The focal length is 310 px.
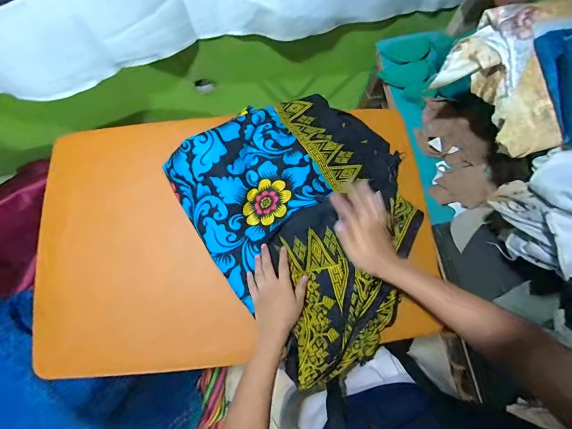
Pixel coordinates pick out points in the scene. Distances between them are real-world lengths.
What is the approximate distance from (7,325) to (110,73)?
63.9 cm

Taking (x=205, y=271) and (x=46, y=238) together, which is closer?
(x=46, y=238)

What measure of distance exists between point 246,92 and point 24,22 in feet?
1.838

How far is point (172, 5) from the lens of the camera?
71.2 cm

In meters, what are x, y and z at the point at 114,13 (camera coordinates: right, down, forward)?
(-0.374, -0.439, 0.679)

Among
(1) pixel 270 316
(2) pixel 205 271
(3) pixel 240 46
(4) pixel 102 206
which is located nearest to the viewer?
(1) pixel 270 316

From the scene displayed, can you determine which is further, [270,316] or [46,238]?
[46,238]

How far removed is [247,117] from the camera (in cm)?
59.9

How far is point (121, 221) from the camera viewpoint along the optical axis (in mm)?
685

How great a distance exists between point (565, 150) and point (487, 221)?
287 millimetres

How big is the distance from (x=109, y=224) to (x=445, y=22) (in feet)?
3.213

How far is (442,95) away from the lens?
30.89 inches

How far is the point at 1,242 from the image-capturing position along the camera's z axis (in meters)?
1.093

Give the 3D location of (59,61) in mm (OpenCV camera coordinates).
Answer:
(-538, -364, 738)

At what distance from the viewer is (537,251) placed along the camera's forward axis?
491 mm

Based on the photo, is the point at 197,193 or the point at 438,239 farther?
the point at 438,239

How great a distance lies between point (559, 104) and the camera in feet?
1.461

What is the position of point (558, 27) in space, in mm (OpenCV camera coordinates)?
(393, -270, 448)

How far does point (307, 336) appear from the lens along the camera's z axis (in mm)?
484

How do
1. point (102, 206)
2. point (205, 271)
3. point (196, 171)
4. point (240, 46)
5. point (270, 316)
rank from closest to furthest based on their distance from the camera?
point (270, 316), point (196, 171), point (102, 206), point (205, 271), point (240, 46)

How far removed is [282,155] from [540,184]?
396mm

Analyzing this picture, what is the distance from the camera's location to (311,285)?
538mm

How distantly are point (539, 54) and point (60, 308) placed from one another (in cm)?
90.0
